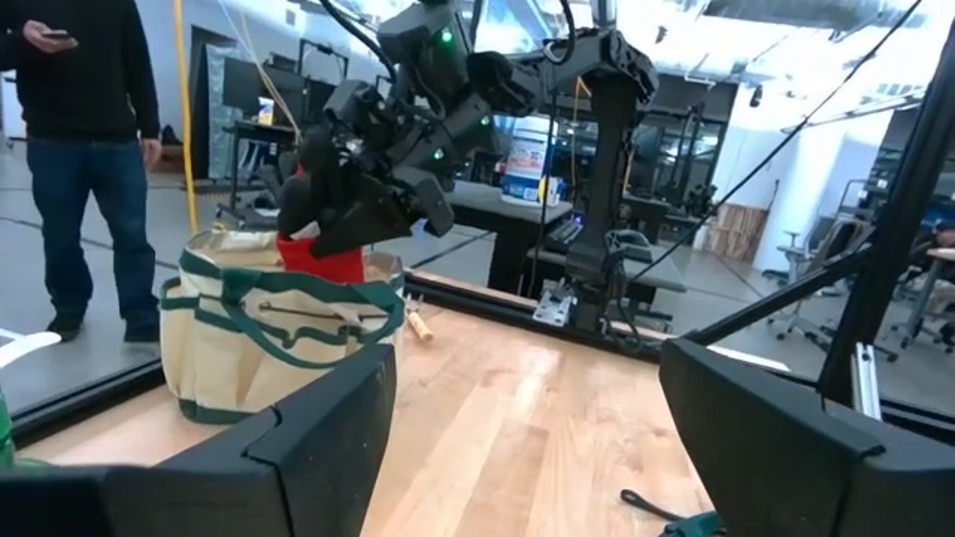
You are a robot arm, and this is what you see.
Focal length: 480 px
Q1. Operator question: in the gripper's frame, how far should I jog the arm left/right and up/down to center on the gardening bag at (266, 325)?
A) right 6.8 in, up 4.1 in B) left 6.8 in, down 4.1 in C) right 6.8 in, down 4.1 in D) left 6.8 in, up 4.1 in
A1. B

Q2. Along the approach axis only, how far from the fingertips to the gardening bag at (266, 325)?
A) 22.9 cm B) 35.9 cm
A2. A

